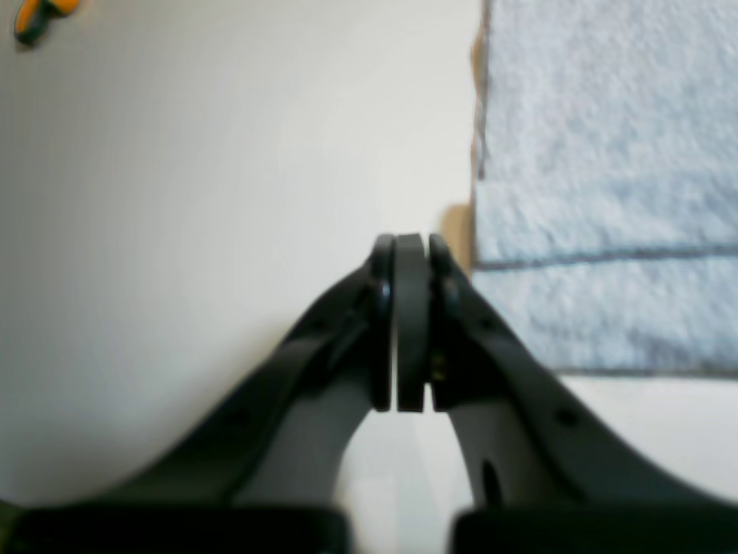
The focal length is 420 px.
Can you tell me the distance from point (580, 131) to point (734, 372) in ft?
0.352

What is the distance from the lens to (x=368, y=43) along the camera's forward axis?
239mm

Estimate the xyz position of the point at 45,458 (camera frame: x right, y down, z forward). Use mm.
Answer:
(-169, 96, 232)

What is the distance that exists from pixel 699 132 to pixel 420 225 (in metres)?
0.115

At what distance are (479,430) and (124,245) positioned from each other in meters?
0.256

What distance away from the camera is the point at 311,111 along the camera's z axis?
239mm

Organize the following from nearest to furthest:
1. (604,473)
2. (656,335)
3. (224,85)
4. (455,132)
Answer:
(604,473)
(656,335)
(455,132)
(224,85)

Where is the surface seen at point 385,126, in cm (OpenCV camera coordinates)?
(0.9, -7.7, 21.4)

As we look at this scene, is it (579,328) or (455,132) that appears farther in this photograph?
(455,132)

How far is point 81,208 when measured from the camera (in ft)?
0.973

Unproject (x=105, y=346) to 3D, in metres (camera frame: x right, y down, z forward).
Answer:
(-0.144, 0.038, 0.242)

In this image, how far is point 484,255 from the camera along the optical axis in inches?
5.96

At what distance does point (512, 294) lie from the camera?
0.149m

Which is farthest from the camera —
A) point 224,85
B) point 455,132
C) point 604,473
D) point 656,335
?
point 224,85

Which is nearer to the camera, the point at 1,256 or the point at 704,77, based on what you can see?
the point at 704,77

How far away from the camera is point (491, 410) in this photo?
71mm

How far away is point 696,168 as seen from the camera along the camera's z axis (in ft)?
0.447

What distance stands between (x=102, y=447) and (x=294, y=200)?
15.6cm

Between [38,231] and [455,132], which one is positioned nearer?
[455,132]

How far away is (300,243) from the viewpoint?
210 millimetres

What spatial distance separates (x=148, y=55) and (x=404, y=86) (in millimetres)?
226

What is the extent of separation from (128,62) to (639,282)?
0.381 meters

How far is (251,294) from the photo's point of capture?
0.694 ft
